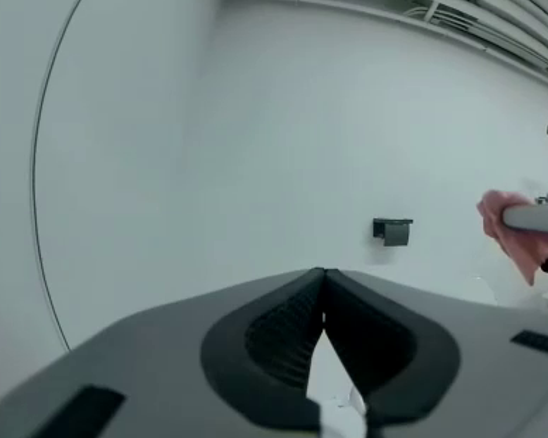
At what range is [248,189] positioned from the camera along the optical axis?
1083mm

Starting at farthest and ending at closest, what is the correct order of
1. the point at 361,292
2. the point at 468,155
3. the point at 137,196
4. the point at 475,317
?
the point at 468,155, the point at 137,196, the point at 361,292, the point at 475,317

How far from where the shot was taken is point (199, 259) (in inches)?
43.88

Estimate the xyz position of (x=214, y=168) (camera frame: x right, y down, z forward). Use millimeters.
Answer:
(-313, -254, 1095)

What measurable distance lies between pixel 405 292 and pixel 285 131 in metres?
1.095

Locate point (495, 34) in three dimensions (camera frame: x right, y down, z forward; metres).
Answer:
(1.758, -1.418, 0.700)

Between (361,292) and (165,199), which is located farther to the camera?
(165,199)

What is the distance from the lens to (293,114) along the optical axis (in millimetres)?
1053

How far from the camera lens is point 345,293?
0.093 m

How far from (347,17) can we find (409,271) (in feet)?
5.677

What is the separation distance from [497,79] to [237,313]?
2.290 meters

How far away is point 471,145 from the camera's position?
3.126 ft

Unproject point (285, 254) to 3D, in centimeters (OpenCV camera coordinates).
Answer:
(5.3, 17.5, 107.5)

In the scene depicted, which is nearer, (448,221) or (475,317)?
(475,317)

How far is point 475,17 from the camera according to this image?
61.3 centimetres

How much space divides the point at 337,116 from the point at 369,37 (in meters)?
0.707

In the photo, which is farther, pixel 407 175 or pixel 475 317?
pixel 407 175

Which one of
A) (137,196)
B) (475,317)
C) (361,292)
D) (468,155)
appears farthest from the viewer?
(468,155)

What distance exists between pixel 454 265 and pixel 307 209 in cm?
93.5

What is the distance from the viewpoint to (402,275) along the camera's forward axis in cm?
102.4

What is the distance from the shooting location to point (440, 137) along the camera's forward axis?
3.197 feet

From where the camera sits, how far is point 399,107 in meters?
0.994

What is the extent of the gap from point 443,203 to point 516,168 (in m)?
0.818
